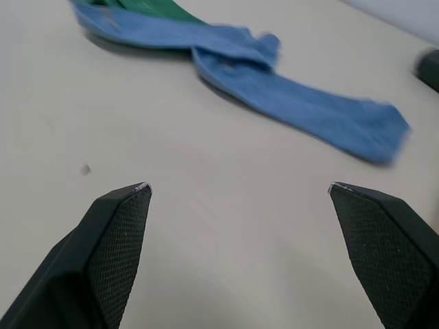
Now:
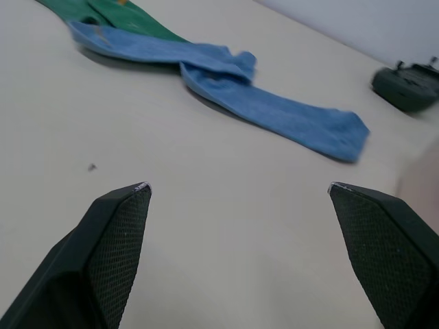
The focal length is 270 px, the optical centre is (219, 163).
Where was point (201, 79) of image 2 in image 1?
[215, 66]
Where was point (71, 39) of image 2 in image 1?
[78, 23]
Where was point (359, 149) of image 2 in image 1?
[396, 149]
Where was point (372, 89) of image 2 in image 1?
[416, 75]
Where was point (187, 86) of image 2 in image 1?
[200, 74]
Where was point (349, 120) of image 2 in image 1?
[385, 114]
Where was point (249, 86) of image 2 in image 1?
[270, 74]
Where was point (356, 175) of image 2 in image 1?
[390, 181]
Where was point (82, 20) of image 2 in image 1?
[91, 2]
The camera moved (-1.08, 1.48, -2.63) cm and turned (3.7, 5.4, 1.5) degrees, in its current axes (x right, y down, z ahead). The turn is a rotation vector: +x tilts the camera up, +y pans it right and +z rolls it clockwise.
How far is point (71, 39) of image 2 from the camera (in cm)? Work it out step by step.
Same point in image 1: (78, 23)
Lens distortion: small
Corrected for the turn = (78, 23) rotated by (-3.7, -5.4, -1.5) degrees = (45, 41)
Parallax in x = 45 - 71 = -26 px
Pixels from centre = 45 - 219 = -174 px
Depth = (focal length * move right - pixels from centre * move ahead) / parallax = (270 * (-1.08) - (-174) * (-2.63)) / (-26) = (-291.6 - 457.62) / (-26) = -749.22 / (-26) = 28.8 cm
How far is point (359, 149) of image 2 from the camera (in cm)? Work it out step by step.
Same point in image 1: (396, 149)
Lens distortion: small
Corrected for the turn = (396, 149) rotated by (-3.7, -5.4, -1.5) degrees = (361, 163)
Parallax in y = 163 - 149 = 14 px
Pixels from centre = 163 - 163 = 0 px
Depth = (focal length * move down - pixels from centre * move ahead) / parallax = (270 * 1.48 - 0 * (-2.63)) / 14 = (399.6 - 0) / 14 = 399.6 / 14 = 28.5 cm
